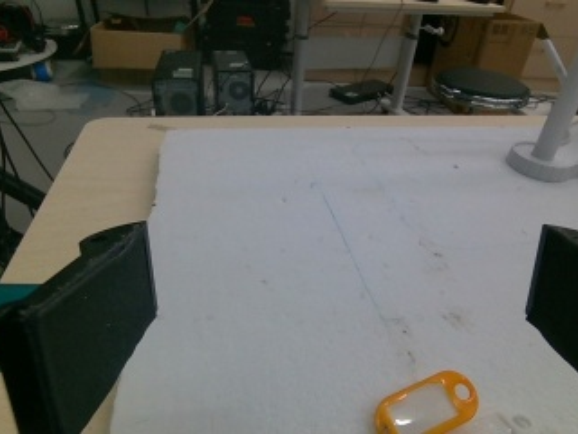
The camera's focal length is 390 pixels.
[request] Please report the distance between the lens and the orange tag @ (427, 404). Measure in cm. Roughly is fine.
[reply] Approximately 17 cm.
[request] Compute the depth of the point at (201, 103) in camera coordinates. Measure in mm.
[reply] About 1534 mm.
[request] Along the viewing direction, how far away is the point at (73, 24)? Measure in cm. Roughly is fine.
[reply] Roughly 268 cm.
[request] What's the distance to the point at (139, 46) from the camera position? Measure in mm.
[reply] The point at (139, 46) sits about 2366 mm away.
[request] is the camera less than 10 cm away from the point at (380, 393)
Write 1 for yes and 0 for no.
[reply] 0
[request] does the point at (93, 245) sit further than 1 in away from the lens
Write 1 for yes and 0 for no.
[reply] 1
